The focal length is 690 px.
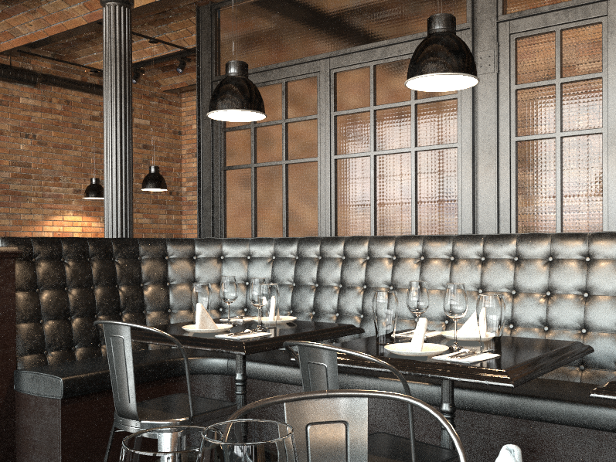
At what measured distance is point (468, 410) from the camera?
3.03 m

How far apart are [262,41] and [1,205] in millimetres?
4756

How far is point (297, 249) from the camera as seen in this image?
4.39m

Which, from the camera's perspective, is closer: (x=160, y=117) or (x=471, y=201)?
(x=471, y=201)

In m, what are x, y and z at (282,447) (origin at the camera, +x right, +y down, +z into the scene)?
(-0.02, 0.16, 0.50)

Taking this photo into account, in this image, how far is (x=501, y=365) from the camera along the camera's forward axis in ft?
7.13

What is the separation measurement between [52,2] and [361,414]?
694 centimetres

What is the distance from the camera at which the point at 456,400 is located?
3064 millimetres

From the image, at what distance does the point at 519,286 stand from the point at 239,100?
1.67 m

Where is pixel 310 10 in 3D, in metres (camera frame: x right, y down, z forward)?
(0.02, -1.57, 4.94)

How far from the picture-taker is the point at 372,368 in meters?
2.34

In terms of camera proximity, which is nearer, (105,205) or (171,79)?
(105,205)

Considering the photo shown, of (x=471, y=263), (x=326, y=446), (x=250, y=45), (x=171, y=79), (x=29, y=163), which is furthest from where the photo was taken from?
(x=171, y=79)

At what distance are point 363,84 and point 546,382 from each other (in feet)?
7.82

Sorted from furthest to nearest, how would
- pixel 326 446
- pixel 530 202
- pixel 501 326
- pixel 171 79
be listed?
pixel 171 79 → pixel 530 202 → pixel 501 326 → pixel 326 446

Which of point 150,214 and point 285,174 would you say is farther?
point 150,214

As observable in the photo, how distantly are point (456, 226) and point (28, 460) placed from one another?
275 cm

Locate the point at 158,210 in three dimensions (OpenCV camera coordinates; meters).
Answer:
(-2.22, -0.30, 10.29)

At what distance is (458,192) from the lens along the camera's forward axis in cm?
419

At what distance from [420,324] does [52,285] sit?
2412mm

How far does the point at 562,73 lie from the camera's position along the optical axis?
3.83m

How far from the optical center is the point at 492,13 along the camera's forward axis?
4088mm

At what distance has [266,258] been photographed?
14.8 feet
